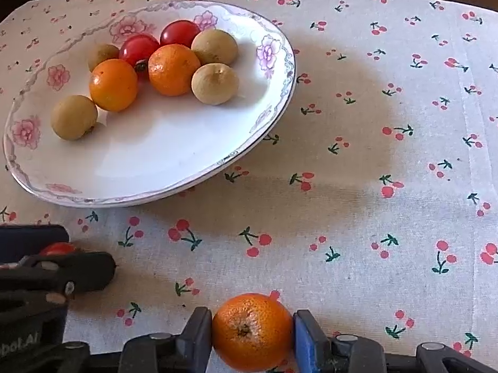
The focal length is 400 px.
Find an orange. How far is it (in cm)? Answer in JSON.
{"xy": [250, 328], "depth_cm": 13.7}
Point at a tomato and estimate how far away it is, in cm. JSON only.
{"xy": [182, 31], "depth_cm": 24.7}
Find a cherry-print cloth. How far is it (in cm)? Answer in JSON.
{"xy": [425, 194], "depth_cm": 19.8}
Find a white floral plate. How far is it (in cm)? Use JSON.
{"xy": [147, 153], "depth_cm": 22.7}
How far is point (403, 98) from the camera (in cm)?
23.4
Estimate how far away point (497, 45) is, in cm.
25.4
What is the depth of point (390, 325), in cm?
17.0
